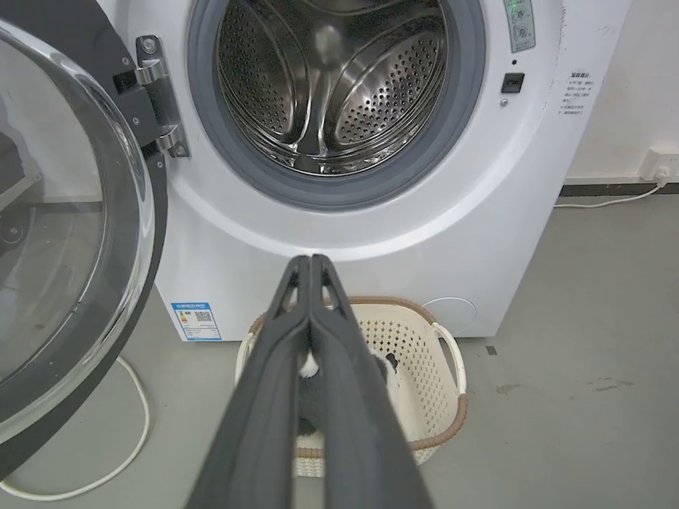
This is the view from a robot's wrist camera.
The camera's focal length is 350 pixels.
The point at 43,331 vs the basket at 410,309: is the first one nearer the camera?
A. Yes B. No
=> A
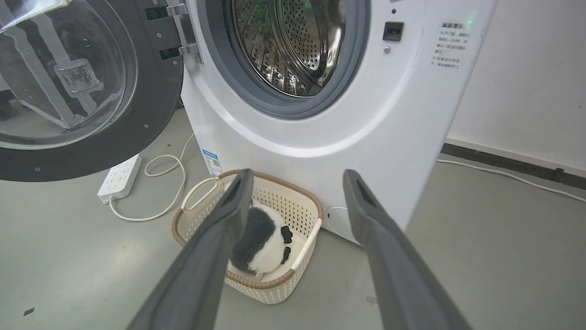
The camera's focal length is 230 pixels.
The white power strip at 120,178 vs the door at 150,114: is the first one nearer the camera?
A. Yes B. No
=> B
